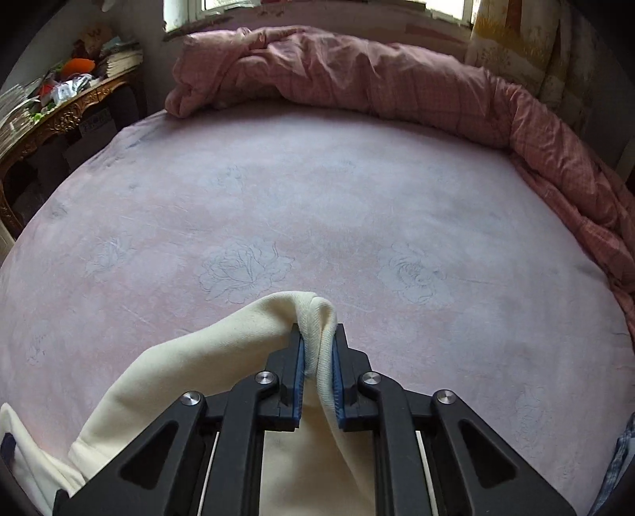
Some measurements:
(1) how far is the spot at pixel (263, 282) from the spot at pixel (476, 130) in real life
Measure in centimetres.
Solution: 59.7 centimetres
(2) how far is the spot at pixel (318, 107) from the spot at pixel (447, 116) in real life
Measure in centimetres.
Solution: 30.6 centimetres
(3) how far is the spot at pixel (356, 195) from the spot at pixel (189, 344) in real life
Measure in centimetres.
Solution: 24.2 centimetres
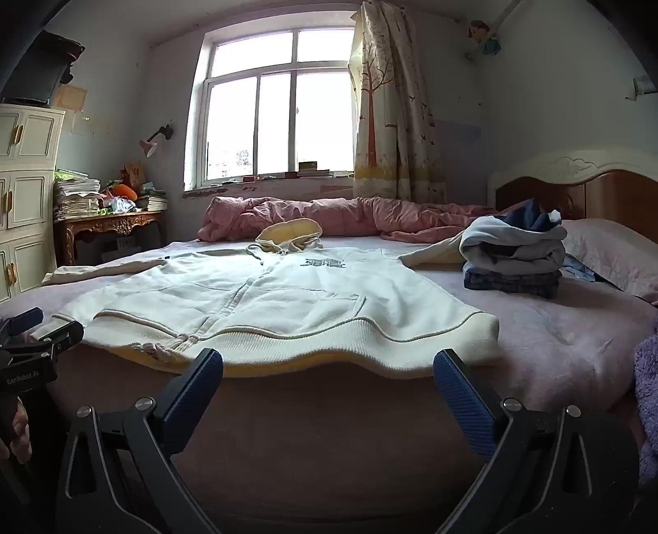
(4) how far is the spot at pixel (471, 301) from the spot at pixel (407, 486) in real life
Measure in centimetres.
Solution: 28.8 centimetres
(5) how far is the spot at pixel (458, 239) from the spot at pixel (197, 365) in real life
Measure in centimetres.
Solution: 61.3 centimetres
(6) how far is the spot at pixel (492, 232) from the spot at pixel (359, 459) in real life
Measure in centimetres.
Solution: 41.2 centimetres
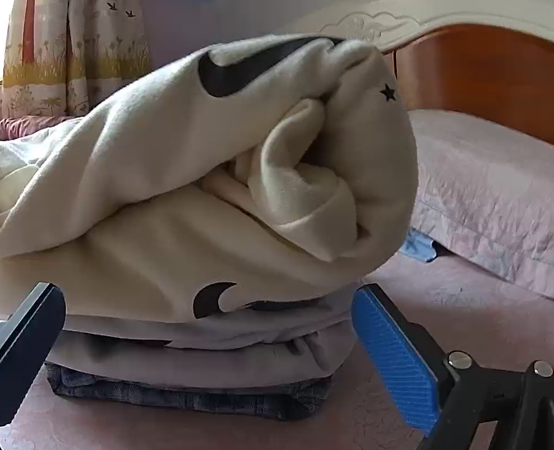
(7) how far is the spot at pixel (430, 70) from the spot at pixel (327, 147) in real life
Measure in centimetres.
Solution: 81.3 centimetres
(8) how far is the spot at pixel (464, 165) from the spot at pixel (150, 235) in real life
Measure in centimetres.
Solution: 37.6 centimetres
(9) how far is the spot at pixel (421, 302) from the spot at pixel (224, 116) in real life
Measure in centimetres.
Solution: 26.1 centimetres
